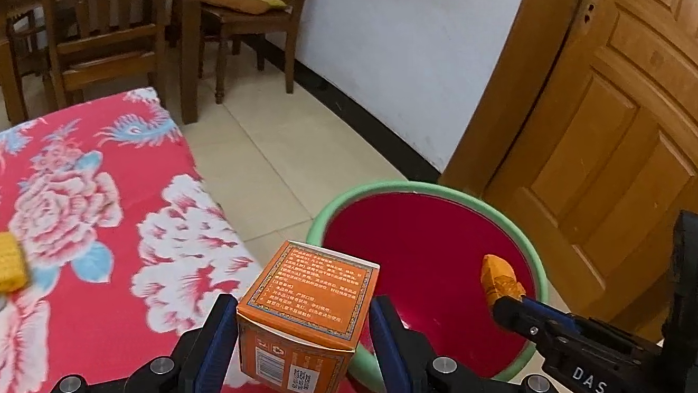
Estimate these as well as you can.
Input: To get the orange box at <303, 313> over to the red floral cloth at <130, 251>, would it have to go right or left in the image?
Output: left
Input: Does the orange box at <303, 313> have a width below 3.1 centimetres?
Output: no
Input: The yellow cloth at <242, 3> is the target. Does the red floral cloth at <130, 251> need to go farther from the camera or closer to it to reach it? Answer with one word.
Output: farther
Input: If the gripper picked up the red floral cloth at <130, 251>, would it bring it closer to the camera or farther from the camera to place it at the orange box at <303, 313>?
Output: closer
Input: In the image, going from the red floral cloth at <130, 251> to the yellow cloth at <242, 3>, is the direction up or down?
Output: up
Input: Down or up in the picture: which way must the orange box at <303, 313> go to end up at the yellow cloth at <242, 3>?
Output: up
